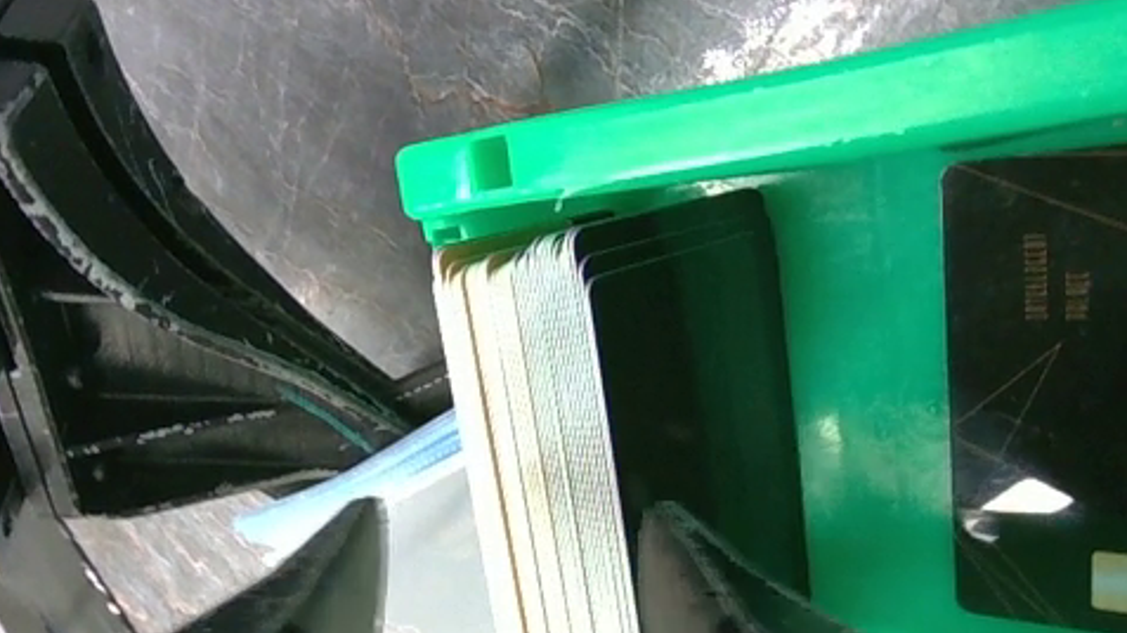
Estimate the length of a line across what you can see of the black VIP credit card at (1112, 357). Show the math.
Physical size ≈ 8.3 cm
Endpoints: (1112, 149), (1112, 631)
Size in pixels = 631 - 149 = 482 px
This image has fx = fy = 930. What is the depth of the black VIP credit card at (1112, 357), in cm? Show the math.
Depth = focal length · physical size / size in pixels = 930 · 8.3 / 482 = 16.0 cm
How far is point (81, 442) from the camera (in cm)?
19.2
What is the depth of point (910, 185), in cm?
16.1
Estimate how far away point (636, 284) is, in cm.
15.1
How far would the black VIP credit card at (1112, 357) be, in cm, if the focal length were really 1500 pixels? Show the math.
Depth = focal length · physical size / size in pixels = 1500 · 8.3 / 482 = 25.8 cm
